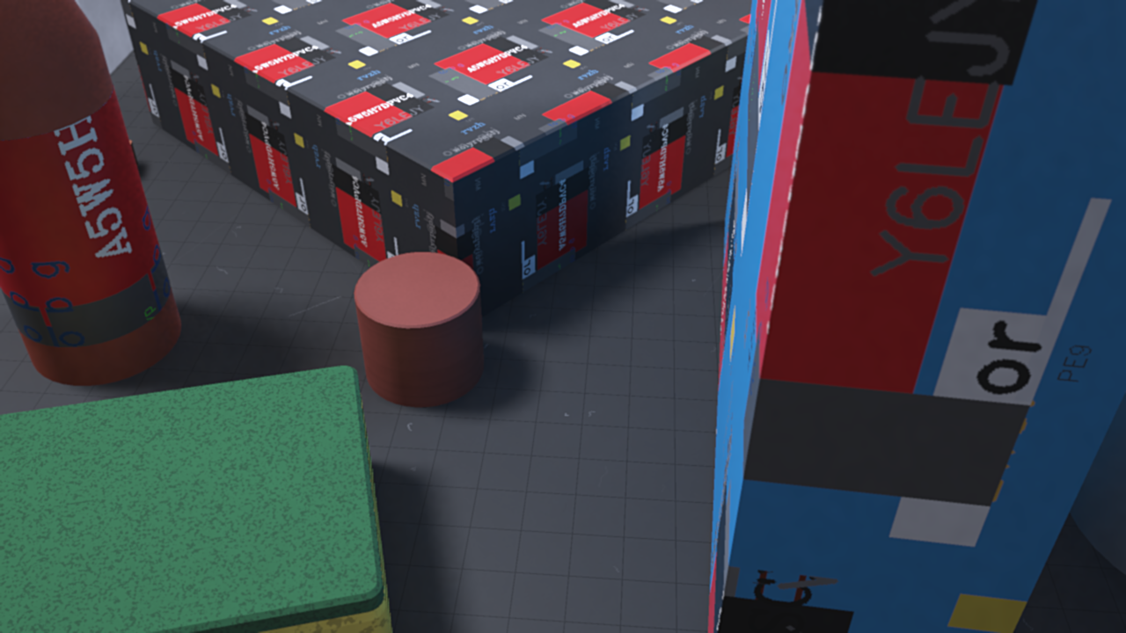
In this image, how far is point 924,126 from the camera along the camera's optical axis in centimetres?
13.6

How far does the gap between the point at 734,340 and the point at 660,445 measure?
5.2cm

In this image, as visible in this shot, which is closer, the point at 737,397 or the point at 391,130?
the point at 737,397

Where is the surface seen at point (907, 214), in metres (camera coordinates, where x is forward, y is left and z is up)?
(0.145, -0.048, 0.014)

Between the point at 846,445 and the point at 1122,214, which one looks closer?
the point at 1122,214

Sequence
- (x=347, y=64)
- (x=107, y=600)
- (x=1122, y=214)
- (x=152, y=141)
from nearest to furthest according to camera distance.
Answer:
1. (x=1122, y=214)
2. (x=107, y=600)
3. (x=347, y=64)
4. (x=152, y=141)

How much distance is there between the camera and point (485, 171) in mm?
301

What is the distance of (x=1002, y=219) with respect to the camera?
0.469 ft

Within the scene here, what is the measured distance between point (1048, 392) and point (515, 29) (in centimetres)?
25.8

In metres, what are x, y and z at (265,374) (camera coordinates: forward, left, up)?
(0.311, 0.089, -0.017)

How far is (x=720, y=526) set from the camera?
23.1 cm

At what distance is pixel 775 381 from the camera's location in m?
0.167

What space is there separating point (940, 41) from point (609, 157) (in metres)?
0.217

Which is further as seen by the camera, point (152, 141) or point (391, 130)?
point (152, 141)

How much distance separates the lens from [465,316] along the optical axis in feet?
0.945

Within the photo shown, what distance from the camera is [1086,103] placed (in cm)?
13.1

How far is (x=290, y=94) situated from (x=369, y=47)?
0.038 meters

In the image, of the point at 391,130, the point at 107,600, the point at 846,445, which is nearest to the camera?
the point at 846,445

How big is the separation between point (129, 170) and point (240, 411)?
8.4 centimetres

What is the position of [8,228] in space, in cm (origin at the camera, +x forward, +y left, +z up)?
(27.2, 14.4, 2.3)

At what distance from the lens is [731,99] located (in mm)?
384

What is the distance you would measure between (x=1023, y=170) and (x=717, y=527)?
0.129 m

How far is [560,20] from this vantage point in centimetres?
37.9
